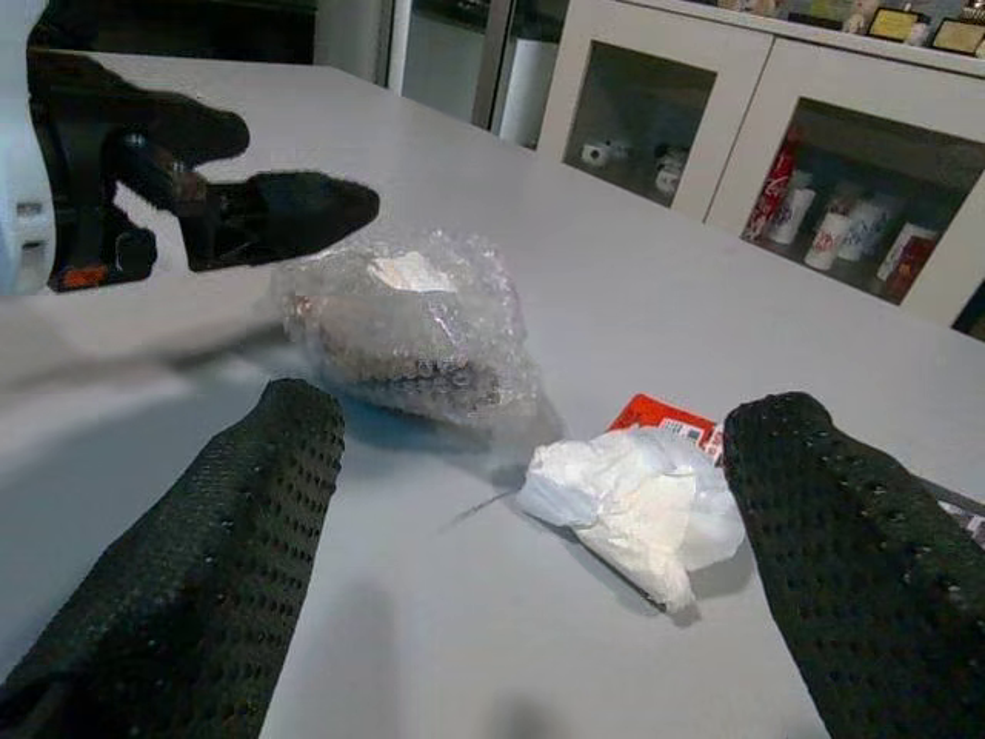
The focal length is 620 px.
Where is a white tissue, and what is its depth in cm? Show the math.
Position in the image: (641, 493)
Endpoints: (559, 442), (725, 557)
Span in pixels = √((725 − 559)² + (557 − 442)²) = 202 px
True span ≈ 6.5 cm
Distance = focal length × true span ÷ span in pixels = 620 × 6.5 ÷ 202 = 20.0 cm
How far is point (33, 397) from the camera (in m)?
0.223
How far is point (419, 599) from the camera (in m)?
0.183
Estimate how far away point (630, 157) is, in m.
1.177
